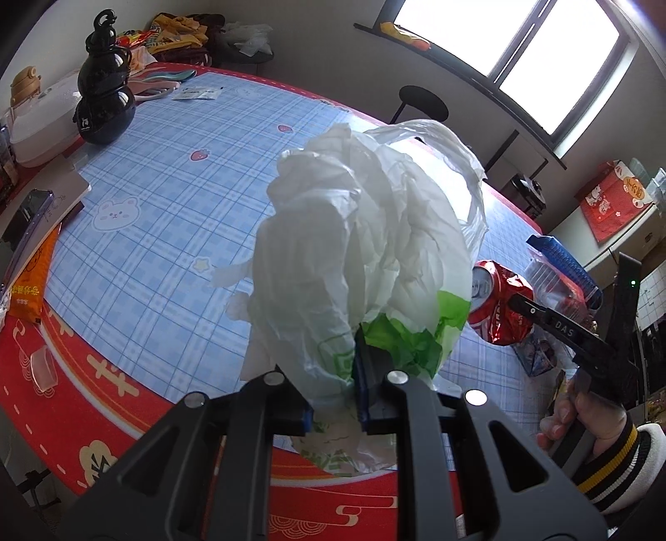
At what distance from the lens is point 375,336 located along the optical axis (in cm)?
9.4

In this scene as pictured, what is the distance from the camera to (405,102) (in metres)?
0.973

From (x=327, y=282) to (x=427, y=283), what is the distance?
0.159ft

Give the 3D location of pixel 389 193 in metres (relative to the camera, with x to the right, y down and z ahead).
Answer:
(0.022, -0.029, 0.095)

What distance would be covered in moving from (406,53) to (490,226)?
3.327 feet

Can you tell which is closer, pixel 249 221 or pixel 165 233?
pixel 165 233

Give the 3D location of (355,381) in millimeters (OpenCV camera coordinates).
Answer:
(7, 37, 78)

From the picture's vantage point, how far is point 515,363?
0.293 m

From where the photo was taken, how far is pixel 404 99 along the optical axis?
3.157 feet

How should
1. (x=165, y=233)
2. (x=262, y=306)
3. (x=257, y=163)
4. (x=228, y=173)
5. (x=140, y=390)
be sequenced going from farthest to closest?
(x=257, y=163) → (x=228, y=173) → (x=165, y=233) → (x=140, y=390) → (x=262, y=306)

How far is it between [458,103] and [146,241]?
4.775 feet

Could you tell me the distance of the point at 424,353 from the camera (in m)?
0.098

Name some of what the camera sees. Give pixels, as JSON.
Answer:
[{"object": "orange snack packet", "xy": [31, 283]}, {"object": "black gourd-shaped bottle", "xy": [104, 100]}, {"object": "white lidded box", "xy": [42, 125]}, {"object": "white plastic bag", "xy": [366, 250]}]

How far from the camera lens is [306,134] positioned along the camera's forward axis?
40.0 centimetres

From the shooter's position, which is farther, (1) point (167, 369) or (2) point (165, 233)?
(2) point (165, 233)

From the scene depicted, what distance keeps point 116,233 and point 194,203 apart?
0.327ft

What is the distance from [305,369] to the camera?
73 mm

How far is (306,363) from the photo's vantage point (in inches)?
2.87
